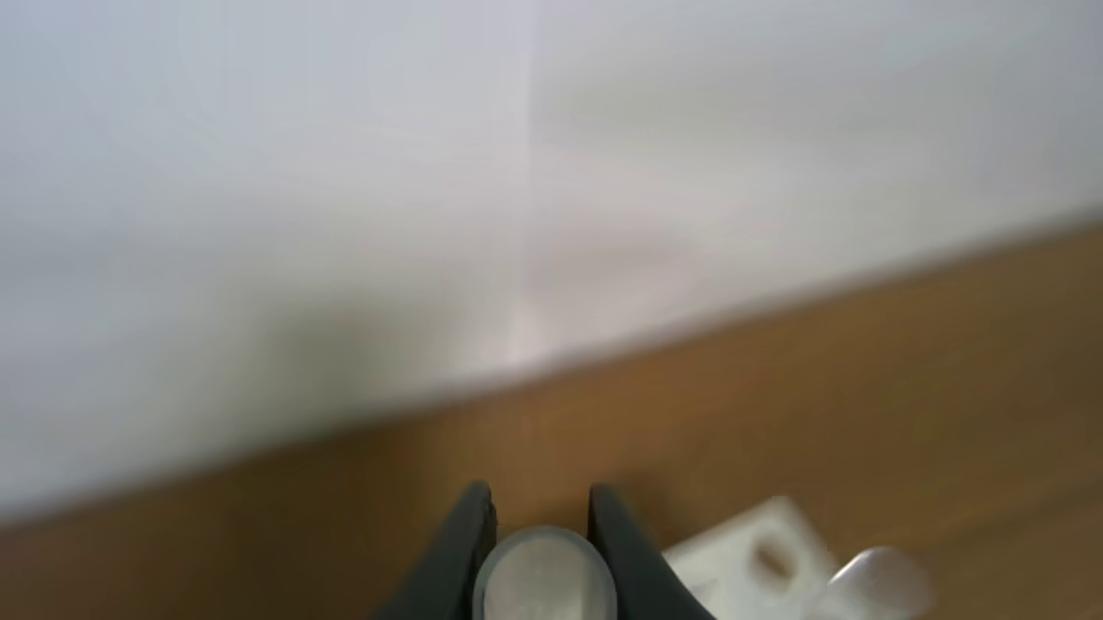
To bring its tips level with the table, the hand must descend 7.2 inches.
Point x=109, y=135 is 7.1 inches above the table.
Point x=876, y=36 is 7.2 inches above the table.
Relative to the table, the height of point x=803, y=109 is 5.9 inches.
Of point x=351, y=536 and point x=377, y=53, point x=377, y=53 is higher.
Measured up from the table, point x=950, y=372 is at 0.0 inches.
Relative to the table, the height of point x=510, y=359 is 0.7 inches.
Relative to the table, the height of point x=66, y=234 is 5.9 inches.
